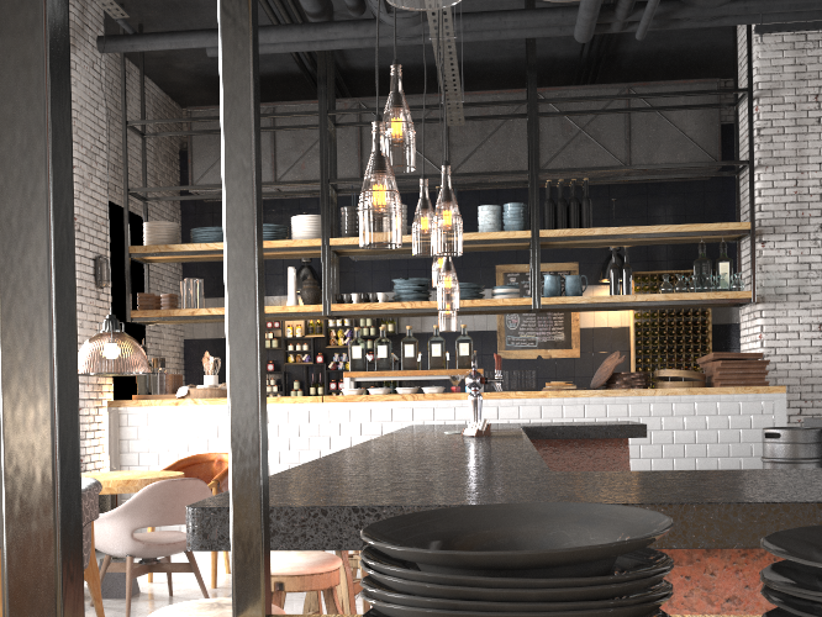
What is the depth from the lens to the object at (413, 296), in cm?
1019.2
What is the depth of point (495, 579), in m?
0.880
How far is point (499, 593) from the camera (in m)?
0.879
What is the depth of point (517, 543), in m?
0.877
